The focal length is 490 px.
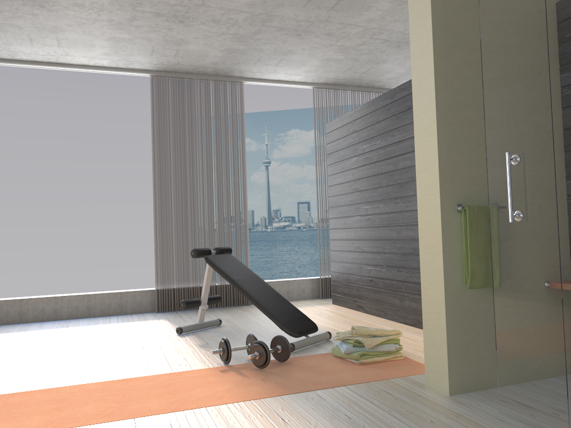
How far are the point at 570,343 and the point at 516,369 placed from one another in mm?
323

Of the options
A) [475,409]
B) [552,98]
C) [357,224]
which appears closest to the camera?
[552,98]

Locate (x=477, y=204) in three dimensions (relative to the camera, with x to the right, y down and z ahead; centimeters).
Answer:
(102, -5, 263)

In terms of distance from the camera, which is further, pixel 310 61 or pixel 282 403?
pixel 310 61

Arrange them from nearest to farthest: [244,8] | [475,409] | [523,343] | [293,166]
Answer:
[523,343] → [475,409] → [244,8] → [293,166]

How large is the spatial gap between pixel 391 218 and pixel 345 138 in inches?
49.4

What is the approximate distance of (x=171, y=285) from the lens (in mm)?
5661

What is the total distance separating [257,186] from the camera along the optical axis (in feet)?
118

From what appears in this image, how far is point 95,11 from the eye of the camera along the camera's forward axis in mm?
4152

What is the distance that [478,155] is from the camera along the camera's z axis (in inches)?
104

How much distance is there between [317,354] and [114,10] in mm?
3228

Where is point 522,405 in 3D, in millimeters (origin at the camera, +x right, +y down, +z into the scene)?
(1007, 813, 2098)

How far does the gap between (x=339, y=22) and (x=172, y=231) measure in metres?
2.92

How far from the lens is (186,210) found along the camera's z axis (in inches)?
228

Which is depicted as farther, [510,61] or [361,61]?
[361,61]

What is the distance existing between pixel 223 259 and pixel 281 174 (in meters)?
31.6

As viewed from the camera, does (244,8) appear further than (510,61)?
Yes

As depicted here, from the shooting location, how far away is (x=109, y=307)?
549 centimetres

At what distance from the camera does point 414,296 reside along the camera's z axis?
4.28 meters

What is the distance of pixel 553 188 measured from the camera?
1933 millimetres

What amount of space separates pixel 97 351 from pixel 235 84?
3.56 metres

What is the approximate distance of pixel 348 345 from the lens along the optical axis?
322cm

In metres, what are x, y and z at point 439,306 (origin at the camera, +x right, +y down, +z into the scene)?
(0.80, 0.48, 2.57)
